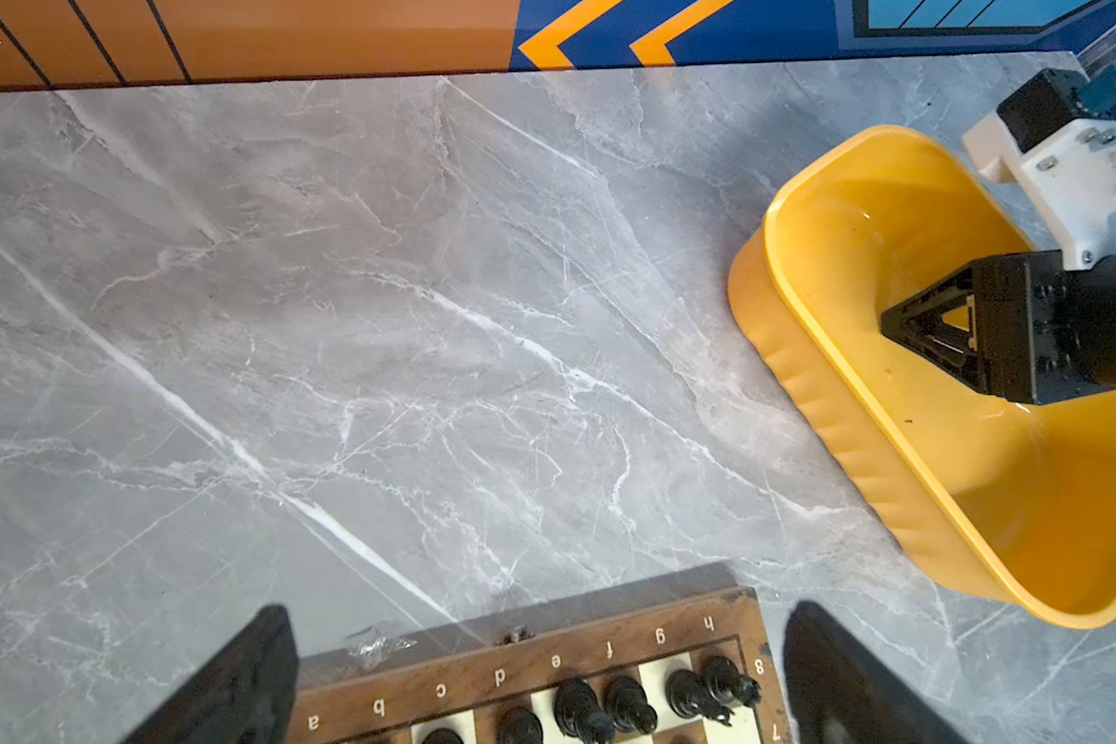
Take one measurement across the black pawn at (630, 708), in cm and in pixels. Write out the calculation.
Physical span ≈ 2.4 cm
Opposite edges: (614, 679), (643, 733)
Span in pixels = √((643 − 614)² + (733 − 679)²) = 61 px
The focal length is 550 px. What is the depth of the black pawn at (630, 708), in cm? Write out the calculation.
Distance from the camera = focal length × physical span ÷ span in pixels = 550 × 2.4 ÷ 61 = 21.6 cm
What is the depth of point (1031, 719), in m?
0.298
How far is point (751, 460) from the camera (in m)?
0.314
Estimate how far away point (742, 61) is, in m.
0.441
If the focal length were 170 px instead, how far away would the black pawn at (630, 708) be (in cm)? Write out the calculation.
Distance from the camera = focal length × physical span ÷ span in pixels = 170 × 2.4 ÷ 61 = 6.7 cm
